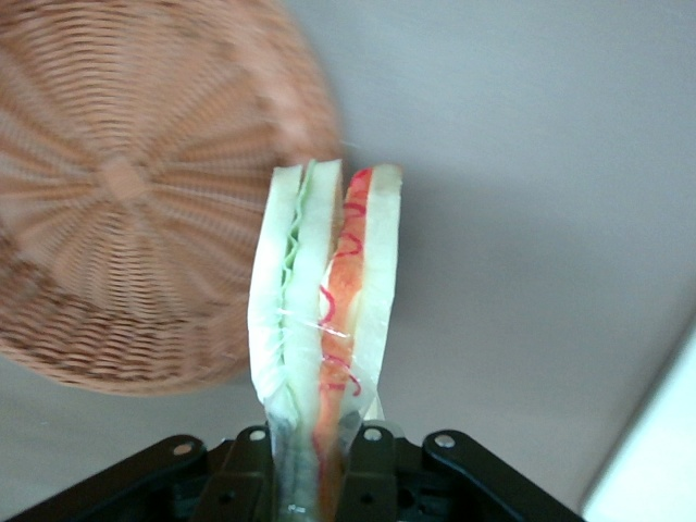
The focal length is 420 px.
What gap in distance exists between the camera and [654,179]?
268 millimetres

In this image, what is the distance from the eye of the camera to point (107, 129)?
0.277m

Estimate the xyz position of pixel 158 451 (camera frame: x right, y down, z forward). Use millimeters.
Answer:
(-50, 48, 108)

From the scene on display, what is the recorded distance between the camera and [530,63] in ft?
0.825

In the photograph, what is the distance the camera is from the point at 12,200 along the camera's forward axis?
0.296 m

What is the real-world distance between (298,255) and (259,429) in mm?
58

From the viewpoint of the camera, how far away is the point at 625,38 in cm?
24.3

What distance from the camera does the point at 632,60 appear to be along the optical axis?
0.810 feet

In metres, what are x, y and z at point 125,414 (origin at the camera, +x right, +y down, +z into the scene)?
(-0.198, 0.130, 0.369)

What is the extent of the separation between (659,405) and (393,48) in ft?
1.067

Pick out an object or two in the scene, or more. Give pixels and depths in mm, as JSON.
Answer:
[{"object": "basket", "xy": [121, 216], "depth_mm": 296}]

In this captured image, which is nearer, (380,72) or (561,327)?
(380,72)

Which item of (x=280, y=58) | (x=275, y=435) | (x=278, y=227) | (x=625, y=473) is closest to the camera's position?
(x=275, y=435)

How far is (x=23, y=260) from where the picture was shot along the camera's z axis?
0.309 m

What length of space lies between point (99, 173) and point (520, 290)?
304mm

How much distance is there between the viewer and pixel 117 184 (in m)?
0.289

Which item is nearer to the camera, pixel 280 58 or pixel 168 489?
pixel 168 489

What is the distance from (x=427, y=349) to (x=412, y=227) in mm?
97
